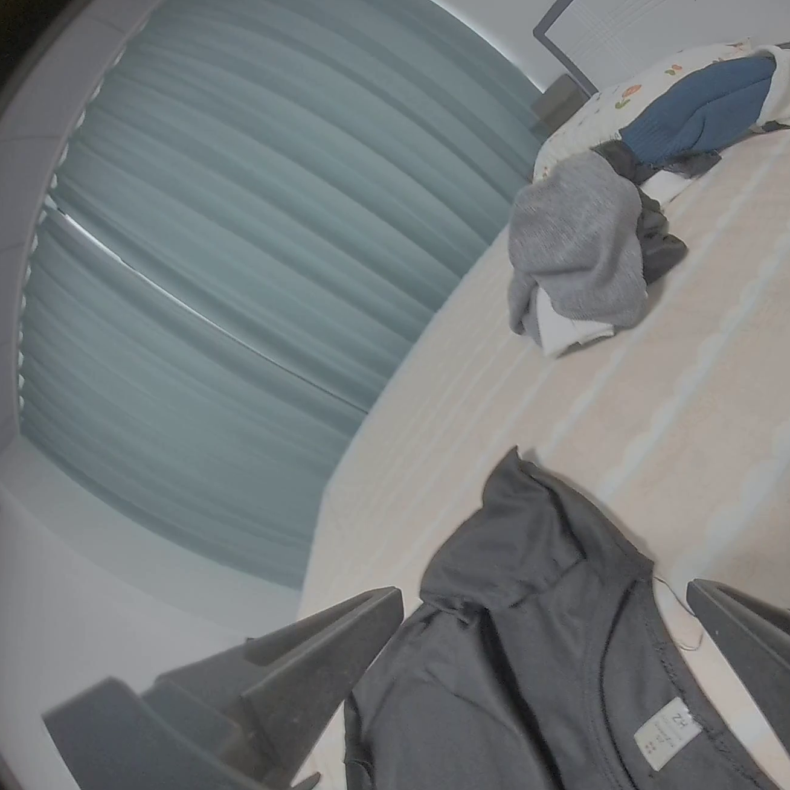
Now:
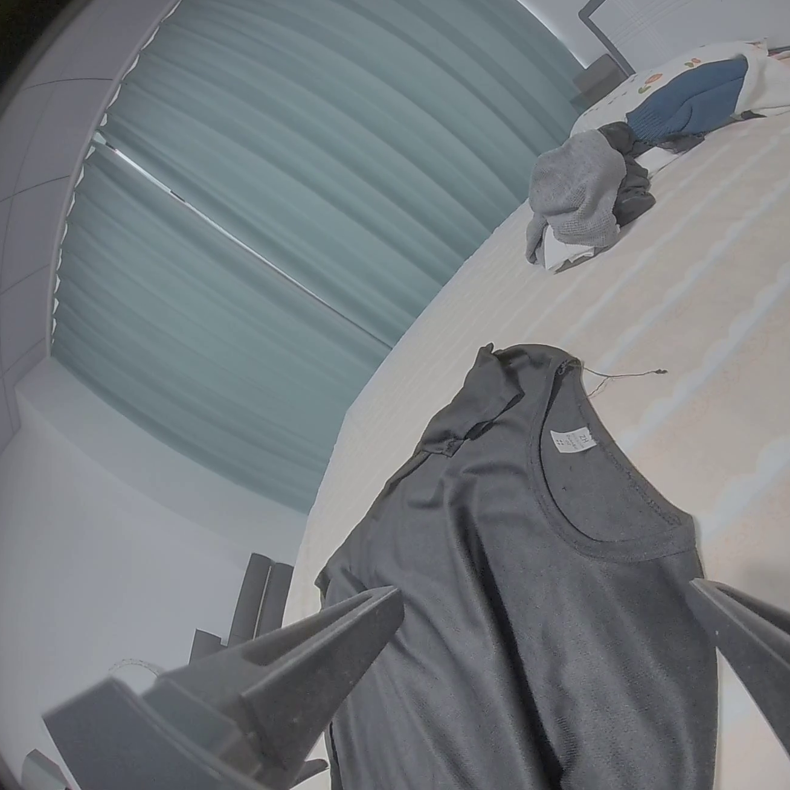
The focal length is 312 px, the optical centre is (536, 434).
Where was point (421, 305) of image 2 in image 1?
[392, 364]
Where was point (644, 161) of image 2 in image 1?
[651, 190]
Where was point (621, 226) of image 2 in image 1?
[649, 290]
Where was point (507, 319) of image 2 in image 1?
[502, 422]
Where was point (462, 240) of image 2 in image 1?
[429, 290]
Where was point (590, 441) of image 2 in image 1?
[686, 718]
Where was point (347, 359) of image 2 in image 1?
[320, 428]
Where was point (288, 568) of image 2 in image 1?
hidden
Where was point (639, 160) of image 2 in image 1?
[646, 189]
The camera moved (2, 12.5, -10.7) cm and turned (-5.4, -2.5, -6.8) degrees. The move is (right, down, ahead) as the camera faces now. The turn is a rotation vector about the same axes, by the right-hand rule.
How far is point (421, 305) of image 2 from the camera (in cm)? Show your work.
In image 1: (392, 364)
Lens distortion: too large to triangulate
Depth ≈ 146.4 cm
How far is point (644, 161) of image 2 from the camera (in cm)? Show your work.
In image 1: (651, 190)
Lens distortion: too large to triangulate
Depth ≈ 38.5 cm
